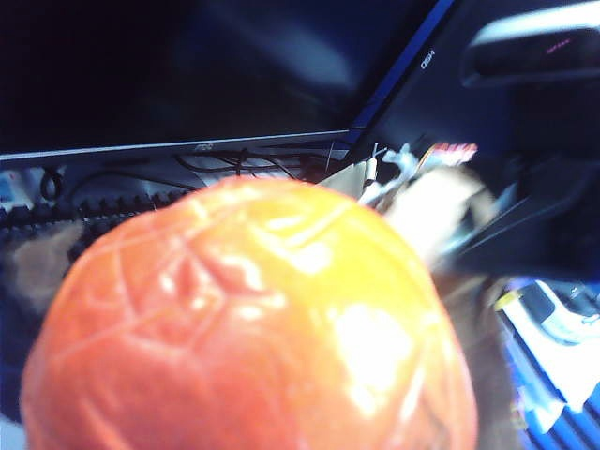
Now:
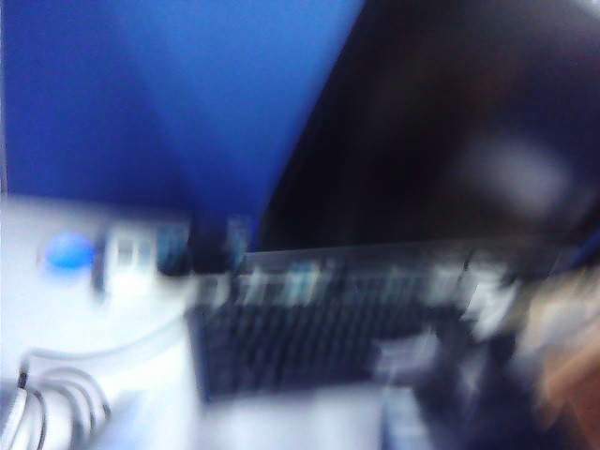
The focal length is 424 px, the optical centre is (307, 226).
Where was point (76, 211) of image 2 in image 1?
out of view
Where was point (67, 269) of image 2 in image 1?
out of view
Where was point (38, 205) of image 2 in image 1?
out of view
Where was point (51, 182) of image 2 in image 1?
out of view
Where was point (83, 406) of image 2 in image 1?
out of view
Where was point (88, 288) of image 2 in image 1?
out of view
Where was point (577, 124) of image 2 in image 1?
out of view
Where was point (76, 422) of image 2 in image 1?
out of view
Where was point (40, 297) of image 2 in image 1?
out of view
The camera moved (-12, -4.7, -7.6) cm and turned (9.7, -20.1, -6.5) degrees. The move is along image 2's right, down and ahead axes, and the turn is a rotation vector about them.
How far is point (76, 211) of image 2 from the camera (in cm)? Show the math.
Same point in image 1: out of view, so can't triangulate
Depth ≈ 57.4 cm
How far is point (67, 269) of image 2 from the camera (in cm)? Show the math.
Same point in image 1: out of view, so can't triangulate
Depth ≈ 50.4 cm
